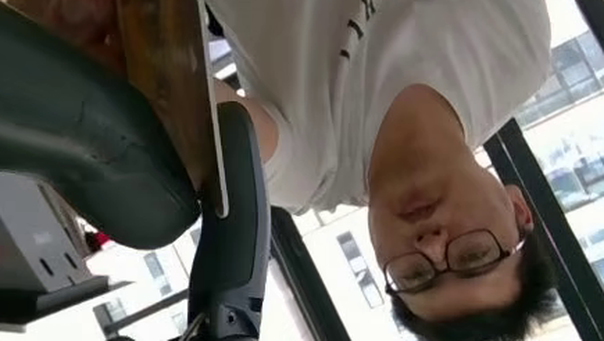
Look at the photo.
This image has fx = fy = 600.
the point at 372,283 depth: 12.5 feet
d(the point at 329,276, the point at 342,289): 0.4 feet
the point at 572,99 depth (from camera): 12.1 feet
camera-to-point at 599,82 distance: 12.1 feet
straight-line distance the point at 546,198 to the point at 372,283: 3.6 feet
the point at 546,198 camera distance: 12.0 feet
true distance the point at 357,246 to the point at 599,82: 5.3 feet
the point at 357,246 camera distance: 12.6 feet
